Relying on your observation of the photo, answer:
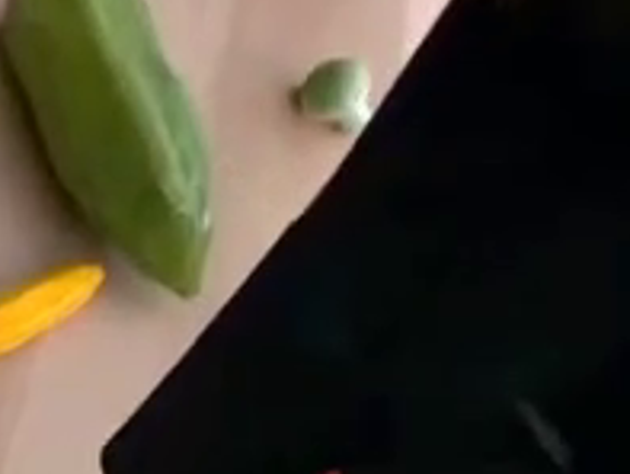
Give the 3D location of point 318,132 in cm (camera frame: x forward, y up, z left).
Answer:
(47.5, 4.5, 0.1)

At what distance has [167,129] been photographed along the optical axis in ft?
1.157

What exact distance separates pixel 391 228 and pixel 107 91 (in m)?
0.238

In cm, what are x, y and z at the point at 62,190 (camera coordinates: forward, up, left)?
(36.8, 1.7, 9.0)

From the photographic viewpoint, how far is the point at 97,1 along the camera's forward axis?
1.161ft

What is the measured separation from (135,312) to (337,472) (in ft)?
0.862

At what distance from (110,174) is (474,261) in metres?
0.242

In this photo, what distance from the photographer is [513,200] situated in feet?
0.407

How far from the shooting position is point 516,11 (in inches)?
5.38

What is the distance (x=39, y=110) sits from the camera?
356 mm

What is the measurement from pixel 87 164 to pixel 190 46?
0.110 m

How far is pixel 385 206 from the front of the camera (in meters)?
0.128

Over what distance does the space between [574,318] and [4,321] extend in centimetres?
23.6

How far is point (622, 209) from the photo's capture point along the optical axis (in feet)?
0.390

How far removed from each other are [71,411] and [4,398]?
2.5 cm

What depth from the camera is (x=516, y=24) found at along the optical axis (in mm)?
137

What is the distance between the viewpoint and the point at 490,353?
0.373 feet

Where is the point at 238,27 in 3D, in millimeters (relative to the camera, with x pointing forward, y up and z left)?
(466, 91, 35)
